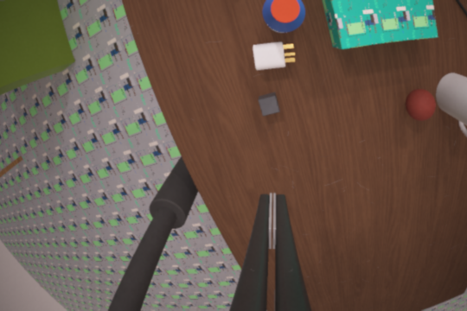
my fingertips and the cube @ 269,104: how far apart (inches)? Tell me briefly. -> roughly 10.0 inches
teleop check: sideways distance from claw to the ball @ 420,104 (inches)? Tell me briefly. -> Probably 9.6 inches right.
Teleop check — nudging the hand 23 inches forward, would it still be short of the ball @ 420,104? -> Nope.
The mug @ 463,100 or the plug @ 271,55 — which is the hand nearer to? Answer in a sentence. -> I'd say the plug.
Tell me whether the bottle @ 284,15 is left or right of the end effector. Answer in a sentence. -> That's right.
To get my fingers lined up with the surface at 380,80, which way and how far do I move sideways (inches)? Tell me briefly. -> 7.2 inches right.
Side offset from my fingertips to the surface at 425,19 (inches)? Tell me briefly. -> 8.8 inches right, approximately.
